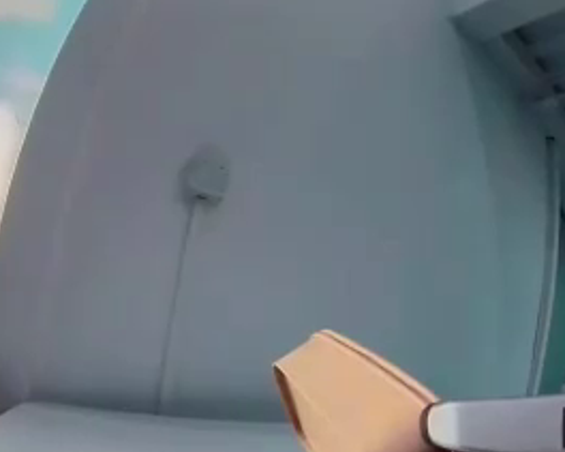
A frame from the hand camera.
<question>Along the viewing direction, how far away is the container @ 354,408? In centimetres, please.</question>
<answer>16.3</answer>
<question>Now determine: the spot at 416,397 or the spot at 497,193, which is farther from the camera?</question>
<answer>spot at 497,193</answer>
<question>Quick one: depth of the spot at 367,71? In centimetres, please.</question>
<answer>101.6</answer>
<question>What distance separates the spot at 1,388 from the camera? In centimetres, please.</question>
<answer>42.1</answer>
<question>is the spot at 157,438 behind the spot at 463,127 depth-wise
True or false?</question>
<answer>false</answer>
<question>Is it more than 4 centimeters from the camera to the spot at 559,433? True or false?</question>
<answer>true</answer>
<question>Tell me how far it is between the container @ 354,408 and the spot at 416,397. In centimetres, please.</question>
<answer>3.7</answer>
